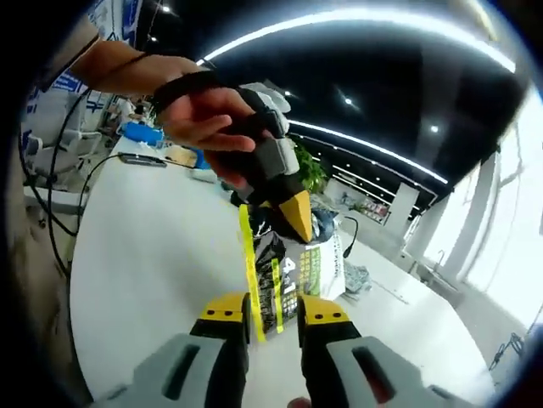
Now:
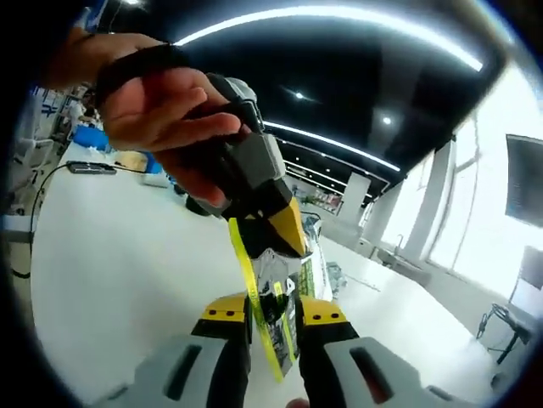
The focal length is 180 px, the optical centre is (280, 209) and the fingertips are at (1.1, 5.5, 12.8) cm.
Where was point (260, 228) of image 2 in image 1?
[272, 213]
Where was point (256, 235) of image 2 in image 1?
[268, 220]
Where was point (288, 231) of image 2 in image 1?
[294, 218]
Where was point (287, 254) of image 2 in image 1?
[294, 240]
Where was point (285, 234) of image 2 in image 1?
[292, 220]
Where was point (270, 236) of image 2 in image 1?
[280, 222]
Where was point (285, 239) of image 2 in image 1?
[292, 225]
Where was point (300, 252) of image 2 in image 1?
[305, 238]
